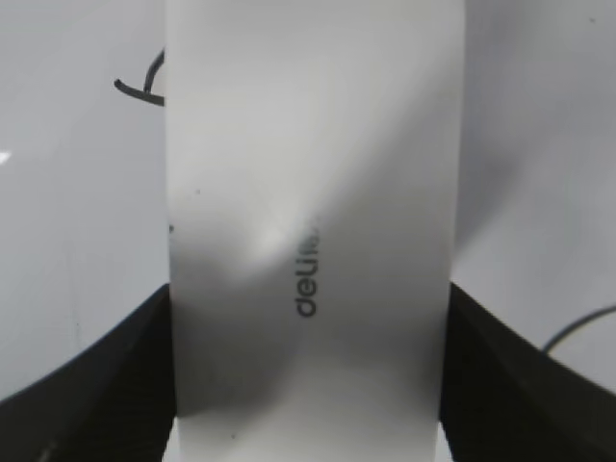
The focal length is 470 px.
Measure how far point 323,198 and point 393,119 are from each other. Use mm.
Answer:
21
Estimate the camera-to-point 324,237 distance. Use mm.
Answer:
98
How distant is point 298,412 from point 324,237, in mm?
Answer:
39
